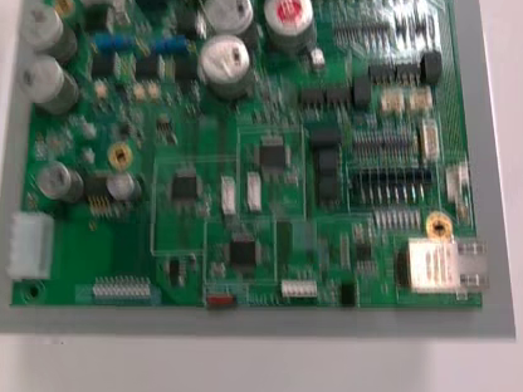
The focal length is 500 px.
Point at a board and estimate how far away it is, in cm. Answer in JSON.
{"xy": [395, 176], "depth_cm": 18.2}
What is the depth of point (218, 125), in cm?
19.6
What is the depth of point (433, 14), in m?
0.194
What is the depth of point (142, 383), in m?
0.315
